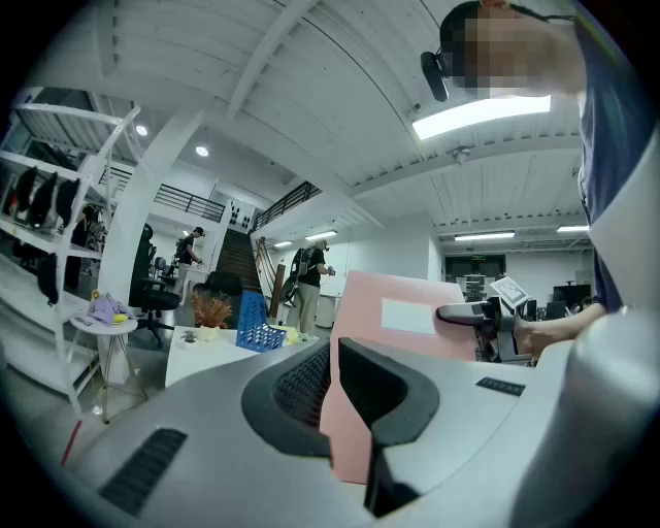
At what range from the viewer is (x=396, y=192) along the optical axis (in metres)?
2.372

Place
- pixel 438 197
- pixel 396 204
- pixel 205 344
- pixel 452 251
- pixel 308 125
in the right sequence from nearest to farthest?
pixel 205 344
pixel 308 125
pixel 438 197
pixel 396 204
pixel 452 251

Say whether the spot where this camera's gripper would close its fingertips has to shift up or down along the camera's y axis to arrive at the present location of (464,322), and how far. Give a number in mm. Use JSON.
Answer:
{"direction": "down", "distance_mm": 49}

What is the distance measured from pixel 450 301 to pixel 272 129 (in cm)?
226.3

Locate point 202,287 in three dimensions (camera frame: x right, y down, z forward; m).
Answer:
(-1.118, 0.217, 1.120)

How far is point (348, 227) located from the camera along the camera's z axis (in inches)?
160.87

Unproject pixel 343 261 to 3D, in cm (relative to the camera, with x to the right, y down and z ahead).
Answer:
(32.5, -2.4, 388.9)

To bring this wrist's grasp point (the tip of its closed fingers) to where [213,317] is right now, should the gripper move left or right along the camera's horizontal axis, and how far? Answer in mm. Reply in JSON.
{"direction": "left", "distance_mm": 602}

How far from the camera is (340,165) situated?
202.0cm

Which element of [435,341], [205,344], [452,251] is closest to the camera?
[435,341]

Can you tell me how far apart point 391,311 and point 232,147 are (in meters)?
7.593

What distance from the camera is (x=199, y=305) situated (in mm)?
624

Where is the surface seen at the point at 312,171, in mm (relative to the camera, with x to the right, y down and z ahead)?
(-254, -1281, 2000)

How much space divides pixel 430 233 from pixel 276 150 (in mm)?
2990

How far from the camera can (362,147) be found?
5.424 feet

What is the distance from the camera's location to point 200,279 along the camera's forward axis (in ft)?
8.833

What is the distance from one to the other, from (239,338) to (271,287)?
331.4 centimetres

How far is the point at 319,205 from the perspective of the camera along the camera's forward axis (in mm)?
3167

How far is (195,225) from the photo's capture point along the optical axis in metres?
5.101

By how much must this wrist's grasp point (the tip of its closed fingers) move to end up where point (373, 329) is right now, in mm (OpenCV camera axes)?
(60, 53, 121)

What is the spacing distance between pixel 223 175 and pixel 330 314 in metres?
7.265

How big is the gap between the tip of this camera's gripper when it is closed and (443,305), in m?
0.231

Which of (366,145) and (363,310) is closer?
(363,310)

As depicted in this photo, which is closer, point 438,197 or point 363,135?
point 363,135

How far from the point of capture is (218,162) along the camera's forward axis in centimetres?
523.2

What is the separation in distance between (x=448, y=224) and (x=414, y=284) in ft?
12.107

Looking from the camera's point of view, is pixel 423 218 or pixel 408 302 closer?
pixel 408 302
